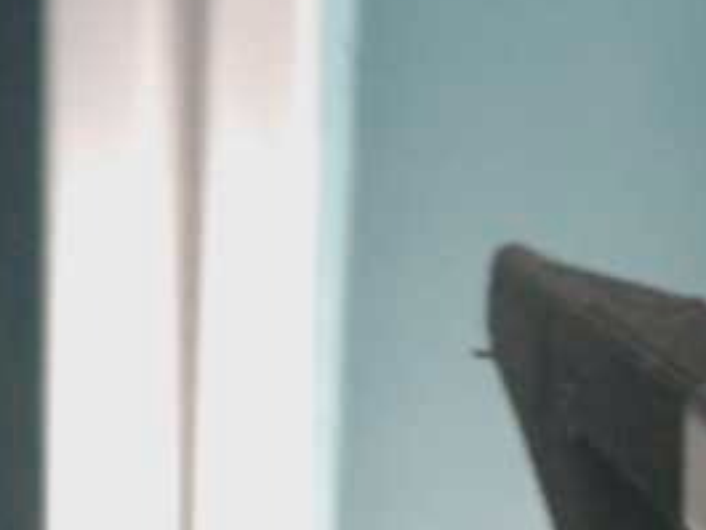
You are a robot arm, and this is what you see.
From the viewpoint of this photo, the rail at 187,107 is 19.5cm away.
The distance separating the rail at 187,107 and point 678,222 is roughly 9.3cm.
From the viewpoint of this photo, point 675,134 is 25.4cm away.
